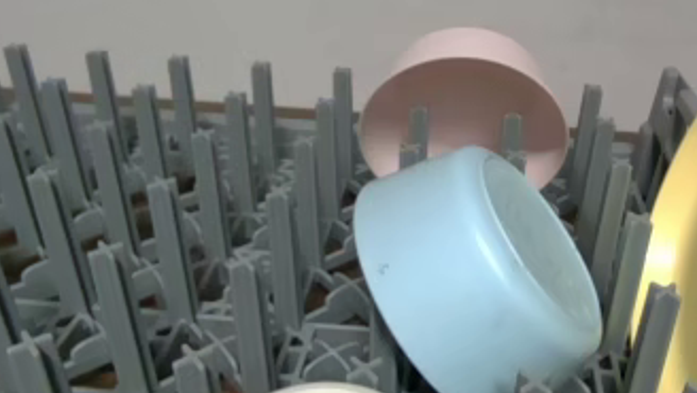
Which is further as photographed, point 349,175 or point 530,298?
point 349,175

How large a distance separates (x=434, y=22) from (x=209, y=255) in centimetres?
28.9

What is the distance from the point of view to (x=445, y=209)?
0.821 ft

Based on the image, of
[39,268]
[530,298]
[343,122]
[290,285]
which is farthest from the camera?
[343,122]

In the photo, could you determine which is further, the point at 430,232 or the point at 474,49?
the point at 474,49

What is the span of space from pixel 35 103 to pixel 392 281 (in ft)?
1.104

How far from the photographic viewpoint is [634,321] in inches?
12.65

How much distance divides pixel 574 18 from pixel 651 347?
372 millimetres

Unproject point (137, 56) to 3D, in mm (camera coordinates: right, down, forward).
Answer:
(-180, -121, 638)

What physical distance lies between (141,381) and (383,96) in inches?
7.50

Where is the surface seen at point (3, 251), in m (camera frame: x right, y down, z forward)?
(-0.194, 0.032, 0.423)

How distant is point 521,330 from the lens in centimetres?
23.8

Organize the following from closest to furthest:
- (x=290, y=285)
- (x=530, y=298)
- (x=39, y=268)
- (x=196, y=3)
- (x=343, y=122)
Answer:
1. (x=530, y=298)
2. (x=290, y=285)
3. (x=39, y=268)
4. (x=343, y=122)
5. (x=196, y=3)

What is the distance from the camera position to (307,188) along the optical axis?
38.0cm

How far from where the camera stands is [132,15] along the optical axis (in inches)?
24.48

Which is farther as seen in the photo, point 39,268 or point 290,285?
point 39,268

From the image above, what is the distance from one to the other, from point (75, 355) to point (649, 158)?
0.365 m

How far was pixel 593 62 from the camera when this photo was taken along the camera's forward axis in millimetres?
568

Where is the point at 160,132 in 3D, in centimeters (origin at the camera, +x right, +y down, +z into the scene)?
(-12.2, -4.2, 48.2)

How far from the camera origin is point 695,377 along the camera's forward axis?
0.287m

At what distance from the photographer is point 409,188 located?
0.269m

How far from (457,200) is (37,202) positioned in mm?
211

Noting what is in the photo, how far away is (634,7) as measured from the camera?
1.774 feet
